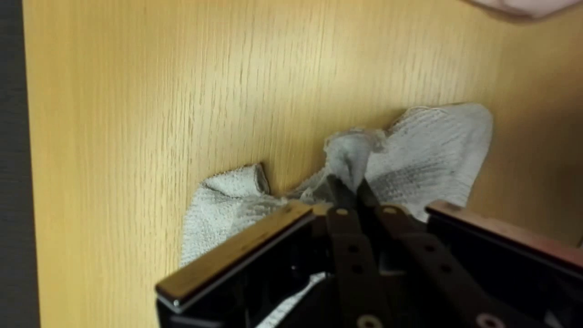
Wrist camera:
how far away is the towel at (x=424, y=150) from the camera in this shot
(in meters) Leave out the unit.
0.262
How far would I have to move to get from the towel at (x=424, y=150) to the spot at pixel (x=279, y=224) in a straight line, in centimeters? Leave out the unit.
18.4
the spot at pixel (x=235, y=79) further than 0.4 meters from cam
no
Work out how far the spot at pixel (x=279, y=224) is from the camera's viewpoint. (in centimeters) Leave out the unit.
11.7
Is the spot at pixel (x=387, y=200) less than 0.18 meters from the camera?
no
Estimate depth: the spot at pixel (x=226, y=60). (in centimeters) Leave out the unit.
29.5
